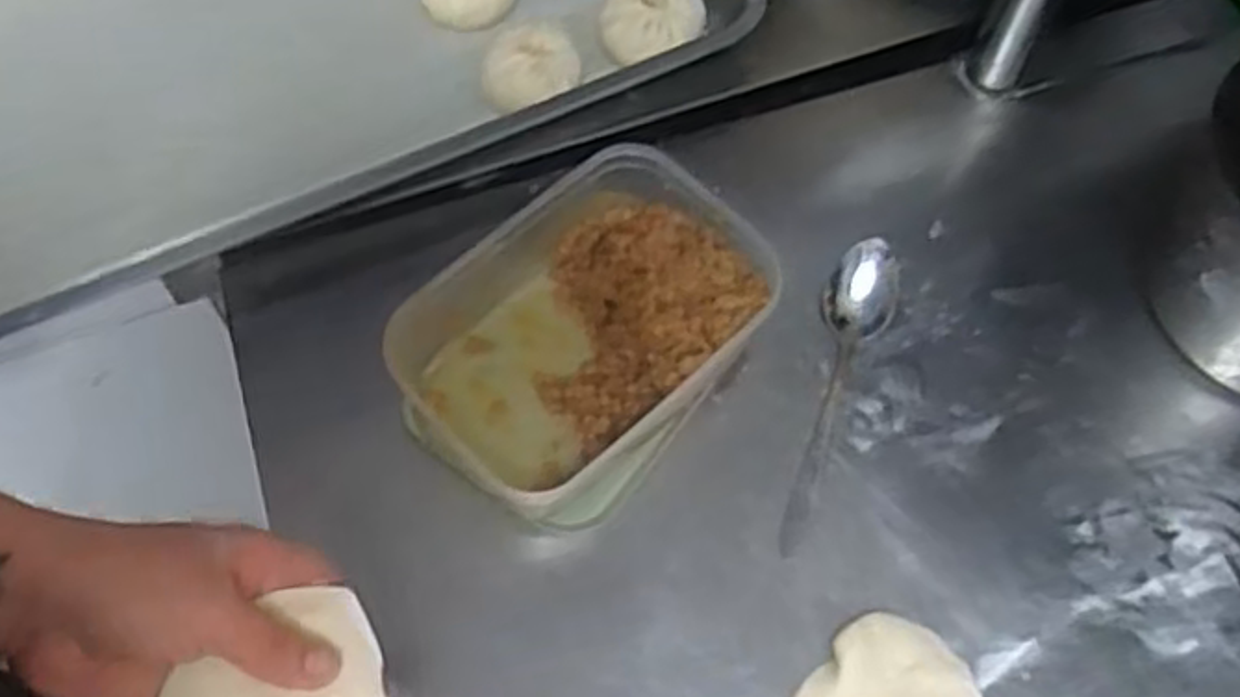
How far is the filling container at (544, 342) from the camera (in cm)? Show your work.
Endpoints: (706, 186), (452, 470)
Real size ≈ 21.2 cm
Size in pixels = √((706 - 452)² + (470 - 186)²) = 381 px
Focal length ≈ 1160 px
Distance from the camera = focal length × real size / size in pixels = 1160 × 21.2 / 381 = 64.5 cm
